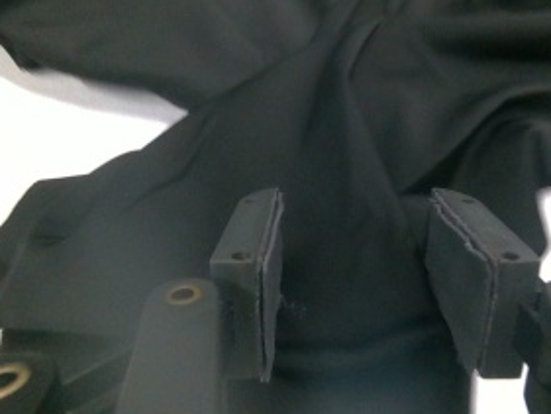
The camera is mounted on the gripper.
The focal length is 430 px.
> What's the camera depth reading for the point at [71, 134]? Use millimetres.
about 184 mm
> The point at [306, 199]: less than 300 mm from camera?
yes
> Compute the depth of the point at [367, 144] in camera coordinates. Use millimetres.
about 166 mm
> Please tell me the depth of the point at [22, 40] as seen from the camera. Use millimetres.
about 201 mm
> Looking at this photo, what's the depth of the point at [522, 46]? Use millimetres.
about 192 mm
